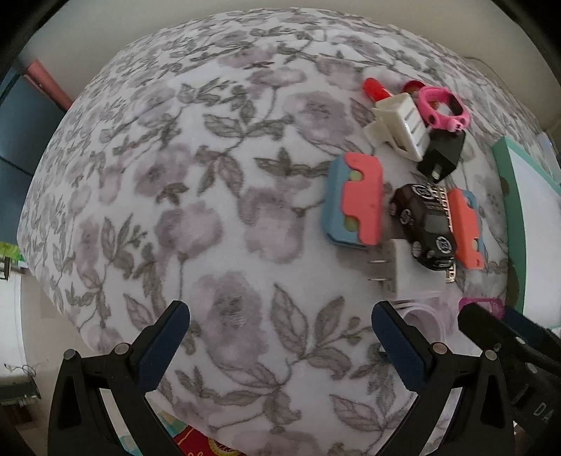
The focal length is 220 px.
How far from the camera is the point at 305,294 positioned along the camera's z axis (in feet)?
0.482

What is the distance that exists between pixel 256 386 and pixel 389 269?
0.128 m

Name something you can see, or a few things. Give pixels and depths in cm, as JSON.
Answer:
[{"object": "floral cloth", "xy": [210, 175], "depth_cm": 17.2}]

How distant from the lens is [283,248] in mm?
155

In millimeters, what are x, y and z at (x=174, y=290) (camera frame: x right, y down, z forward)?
(-84, 40, 155)

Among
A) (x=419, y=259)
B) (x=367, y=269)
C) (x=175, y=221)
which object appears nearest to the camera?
(x=419, y=259)

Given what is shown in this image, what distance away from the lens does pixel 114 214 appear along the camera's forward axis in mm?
177

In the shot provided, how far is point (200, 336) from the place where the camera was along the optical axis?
146 mm

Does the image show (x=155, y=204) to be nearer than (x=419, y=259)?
No

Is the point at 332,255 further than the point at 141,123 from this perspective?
No

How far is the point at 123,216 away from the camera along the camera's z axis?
175 millimetres

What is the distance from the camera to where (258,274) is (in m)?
0.153

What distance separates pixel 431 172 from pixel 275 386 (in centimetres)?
21.4

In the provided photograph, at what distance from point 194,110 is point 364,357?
0.934 feet

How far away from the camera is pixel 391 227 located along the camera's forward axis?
0.150 metres

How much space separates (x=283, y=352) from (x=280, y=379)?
0.022 m

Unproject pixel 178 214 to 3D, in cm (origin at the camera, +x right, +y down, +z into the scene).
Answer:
(-8.5, -2.3, 16.8)

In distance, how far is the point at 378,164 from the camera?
0.141 metres
